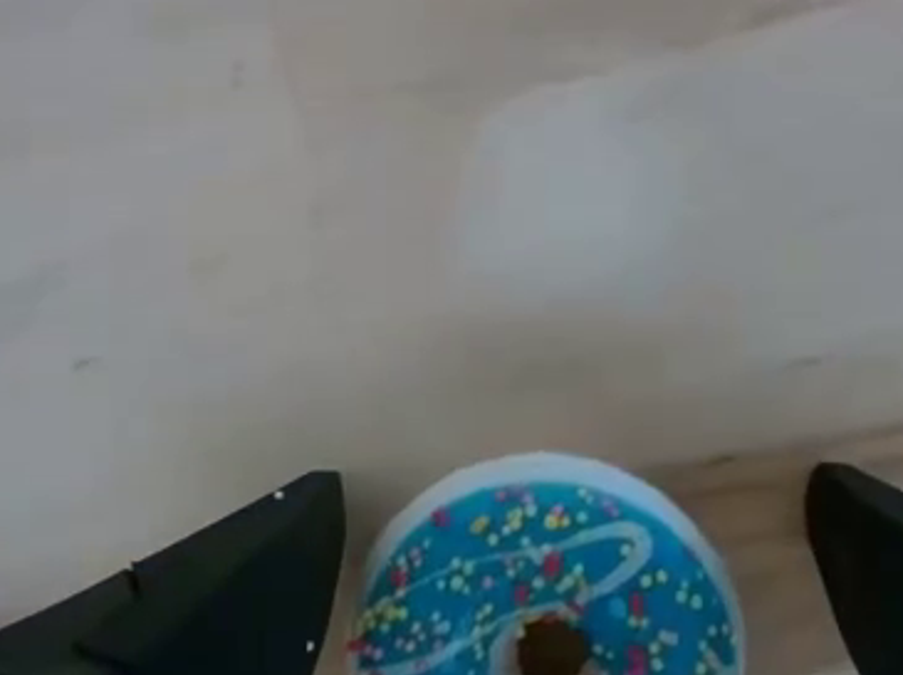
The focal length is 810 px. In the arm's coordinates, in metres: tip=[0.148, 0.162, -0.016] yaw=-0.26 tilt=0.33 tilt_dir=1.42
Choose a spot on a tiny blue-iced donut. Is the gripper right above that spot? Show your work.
Tiny blue-iced donut: at (543, 646)
Spot straight below the gripper: (584, 512)
Gap right in the image ≈ -0.006 m
Gap up in the image ≈ -0.010 m
Image right, in the arm's axes = (cos(yaw), sin(yaw)) = (cos(-0.26), sin(-0.26)) = (0.966, -0.257)
Image up, in the arm's axes = (-sin(yaw), cos(yaw)) = (0.257, 0.966)
Move = gap right × image right + gap up × image up = -0.006 × (0.966, -0.257) + (-0.010) × (0.257, 0.966) = (-0.008, -0.008) m
Goal = tip + move = (0.148, 0.162) + (-0.008, -0.008) = (0.140, 0.154) m
Distance to move = √((-0.008)² + (-0.008)²) = 0.011 m
Lined up (within 0.02 m)? 0.011 < 0.02, so yes
